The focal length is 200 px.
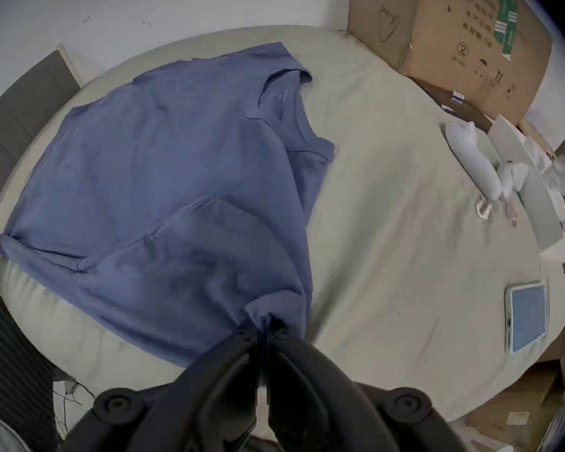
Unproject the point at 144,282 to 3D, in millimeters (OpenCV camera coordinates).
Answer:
(-111, 45, 136)

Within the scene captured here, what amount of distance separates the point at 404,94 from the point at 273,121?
27.8 centimetres

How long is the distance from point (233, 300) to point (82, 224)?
8.14 inches

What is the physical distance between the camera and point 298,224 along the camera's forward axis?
152 mm

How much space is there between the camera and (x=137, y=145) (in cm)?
20.2

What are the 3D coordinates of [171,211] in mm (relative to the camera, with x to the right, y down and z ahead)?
(-99, -14, 166)

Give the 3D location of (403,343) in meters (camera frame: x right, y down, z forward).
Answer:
(0.093, 0.084, 0.119)

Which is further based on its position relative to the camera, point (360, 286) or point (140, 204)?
point (140, 204)

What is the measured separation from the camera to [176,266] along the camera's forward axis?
144 mm

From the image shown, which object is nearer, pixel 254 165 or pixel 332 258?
pixel 332 258

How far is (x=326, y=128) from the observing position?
209 mm

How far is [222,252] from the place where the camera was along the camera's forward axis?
14.4cm

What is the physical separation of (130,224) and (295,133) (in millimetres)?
190

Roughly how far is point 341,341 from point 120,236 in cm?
21.3

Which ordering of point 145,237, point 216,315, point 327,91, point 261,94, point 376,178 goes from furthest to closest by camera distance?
point 327,91 > point 261,94 > point 376,178 > point 145,237 > point 216,315

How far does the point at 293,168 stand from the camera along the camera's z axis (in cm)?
17.8

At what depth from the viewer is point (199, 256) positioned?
14.5cm

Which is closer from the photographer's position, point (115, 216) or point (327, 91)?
point (115, 216)

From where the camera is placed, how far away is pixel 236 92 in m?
0.23

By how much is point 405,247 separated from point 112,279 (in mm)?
253

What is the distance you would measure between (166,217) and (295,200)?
0.11 m

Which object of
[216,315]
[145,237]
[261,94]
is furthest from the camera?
[261,94]

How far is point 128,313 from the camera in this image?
124mm
